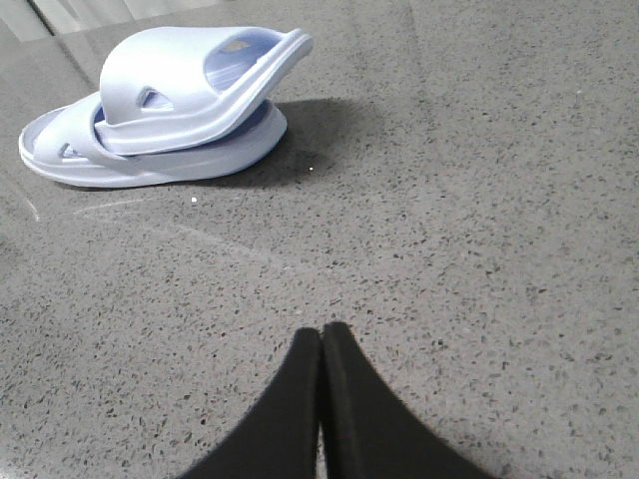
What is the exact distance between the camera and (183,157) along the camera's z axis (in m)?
0.338

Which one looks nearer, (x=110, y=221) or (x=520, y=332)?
(x=520, y=332)

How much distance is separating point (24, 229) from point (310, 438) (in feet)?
1.321

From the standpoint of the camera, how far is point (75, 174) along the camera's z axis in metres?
0.390

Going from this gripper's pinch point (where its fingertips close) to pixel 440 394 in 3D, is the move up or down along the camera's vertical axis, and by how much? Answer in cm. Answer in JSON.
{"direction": "down", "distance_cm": 3.1}

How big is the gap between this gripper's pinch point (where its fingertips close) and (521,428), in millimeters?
91

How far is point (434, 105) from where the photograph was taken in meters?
0.324

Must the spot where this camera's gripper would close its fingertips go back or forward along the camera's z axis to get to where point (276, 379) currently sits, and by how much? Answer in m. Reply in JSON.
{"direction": "back", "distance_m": 0.029}

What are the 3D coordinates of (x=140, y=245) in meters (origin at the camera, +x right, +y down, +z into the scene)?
(-0.120, 0.011, 0.323)

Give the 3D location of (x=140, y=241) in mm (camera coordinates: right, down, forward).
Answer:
(-121, 8, 325)

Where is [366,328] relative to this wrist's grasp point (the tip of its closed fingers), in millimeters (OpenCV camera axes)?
(19, 12, 100)

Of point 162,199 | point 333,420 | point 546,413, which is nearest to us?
point 333,420

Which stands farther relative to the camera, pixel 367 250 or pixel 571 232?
pixel 367 250

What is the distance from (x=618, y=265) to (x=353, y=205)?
13.3 centimetres

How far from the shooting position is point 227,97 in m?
0.275

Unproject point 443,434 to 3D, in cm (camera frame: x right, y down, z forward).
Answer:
(4.3, 7.3, 17.5)

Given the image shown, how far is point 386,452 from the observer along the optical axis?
0.215 feet

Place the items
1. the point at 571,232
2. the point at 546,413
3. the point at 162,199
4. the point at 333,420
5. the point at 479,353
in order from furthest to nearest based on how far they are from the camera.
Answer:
the point at 162,199 → the point at 571,232 → the point at 479,353 → the point at 546,413 → the point at 333,420

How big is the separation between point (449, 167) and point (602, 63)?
0.117 metres

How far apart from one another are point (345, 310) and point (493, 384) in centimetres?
7.3

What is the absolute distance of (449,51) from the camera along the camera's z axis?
14.47 inches

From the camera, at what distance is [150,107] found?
0.308 m

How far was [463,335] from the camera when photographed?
0.654 ft

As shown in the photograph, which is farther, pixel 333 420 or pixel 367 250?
pixel 367 250

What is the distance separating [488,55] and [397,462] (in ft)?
1.104

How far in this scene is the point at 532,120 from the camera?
0.280 m

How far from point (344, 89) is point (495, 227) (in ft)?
0.638
